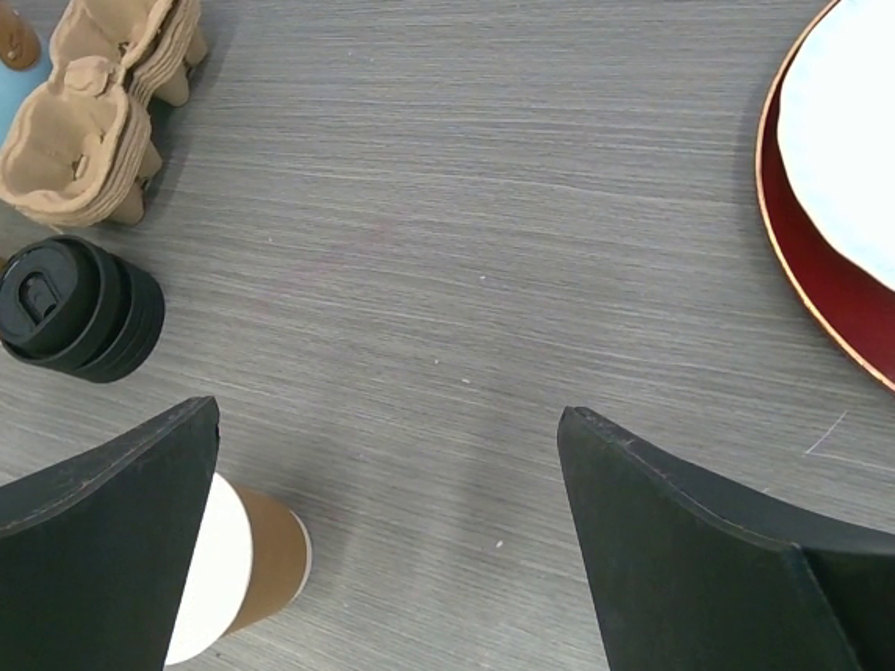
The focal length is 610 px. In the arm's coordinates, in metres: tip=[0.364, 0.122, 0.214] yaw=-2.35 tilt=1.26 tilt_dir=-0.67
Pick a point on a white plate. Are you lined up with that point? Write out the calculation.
White plate: at (837, 93)
Spot straight below the gripper: (506, 508)
Offset right in the image ~ 0.181 m
Offset up in the image ~ 0.188 m
Image right, in the arm's axes = (cos(yaw), sin(yaw)) = (cos(-2.35), sin(-2.35)) = (-0.703, -0.711)
Image up, in the arm's axes = (-sin(yaw), cos(yaw)) = (0.711, -0.703)
Move = offset right * image right + offset up * image up = 0.181 * (-0.703, -0.711) + 0.188 * (0.711, -0.703) = (0.006, -0.261) m
New position = tip + move = (0.364, 0.122) + (0.006, -0.261) = (0.370, -0.139) m
Distance to move = sqrt(0.006**2 + (-0.261)**2) = 0.261 m
Lined up (within 0.02 m)? 0.261 >= 0.02, so no
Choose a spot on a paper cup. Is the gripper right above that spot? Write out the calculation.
Paper cup: at (249, 566)
Spot straight below the gripper: (506, 508)
Offset right in the image ~ -0.100 m
Offset up in the image ~ -0.031 m
Image right, in the arm's axes = (cos(yaw), sin(yaw)) = (cos(-2.35), sin(-2.35)) = (-0.703, -0.711)
Image up, in the arm's axes = (-sin(yaw), cos(yaw)) = (0.711, -0.703)
Move = offset right * image right + offset up * image up = -0.100 * (-0.703, -0.711) + (-0.031) * (0.711, -0.703) = (0.048, 0.093) m
New position = tip + move = (0.364, 0.122) + (0.048, 0.093) = (0.412, 0.215) m
Distance to move = sqrt(0.048**2 + 0.093**2) = 0.105 m
Lined up (within 0.02 m)? 0.105 >= 0.02, so no
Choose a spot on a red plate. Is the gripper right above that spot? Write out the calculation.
Red plate: at (851, 304)
Spot straight below the gripper: (506, 508)
Offset right in the image ~ 0.170 m
Offset up in the image ~ 0.085 m
Image right, in the arm's axes = (cos(yaw), sin(yaw)) = (cos(-2.35), sin(-2.35)) = (-0.703, -0.711)
Image up, in the arm's axes = (-sin(yaw), cos(yaw)) = (0.711, -0.703)
Move = offset right * image right + offset up * image up = 0.170 * (-0.703, -0.711) + 0.085 * (0.711, -0.703) = (-0.059, -0.181) m
New position = tip + move = (0.364, 0.122) + (-0.059, -0.181) = (0.305, -0.059) m
Distance to move = sqrt((-0.059)**2 + (-0.181)**2) = 0.190 m
Lined up (within 0.02 m)? 0.190 >= 0.02, so no
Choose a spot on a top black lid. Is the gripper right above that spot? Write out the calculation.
Top black lid: at (47, 283)
Spot straight below the gripper: (506, 508)
Offset right in the image ~ -0.269 m
Offset up in the image ~ 0.136 m
Image right, in the arm's axes = (cos(yaw), sin(yaw)) = (cos(-2.35), sin(-2.35)) = (-0.703, -0.711)
Image up, in the arm's axes = (-sin(yaw), cos(yaw)) = (0.711, -0.703)
Move = offset right * image right + offset up * image up = -0.269 * (-0.703, -0.711) + 0.136 * (0.711, -0.703) = (0.286, 0.096) m
New position = tip + move = (0.364, 0.122) + (0.286, 0.096) = (0.650, 0.218) m
Distance to move = sqrt(0.286**2 + 0.096**2) = 0.302 m
Lined up (within 0.02 m)? 0.302 >= 0.02, so no
